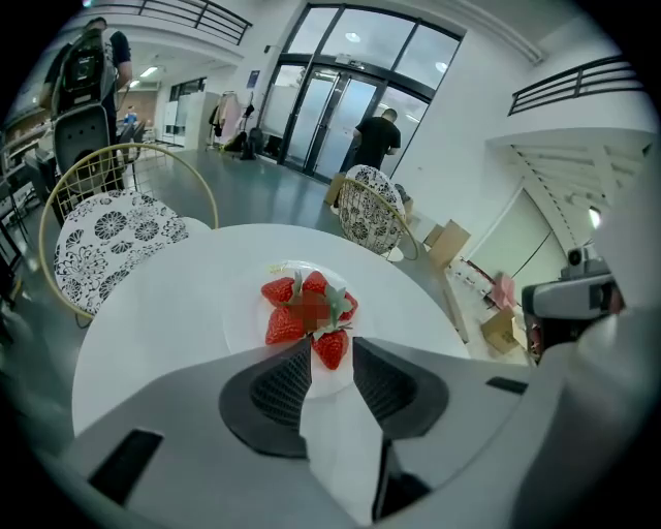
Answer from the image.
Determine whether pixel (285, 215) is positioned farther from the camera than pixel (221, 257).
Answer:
Yes.
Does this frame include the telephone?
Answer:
No.
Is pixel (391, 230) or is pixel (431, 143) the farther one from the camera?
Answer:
Pixel (431, 143).
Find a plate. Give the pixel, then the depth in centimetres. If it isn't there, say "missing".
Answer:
(248, 311), 13.3 centimetres
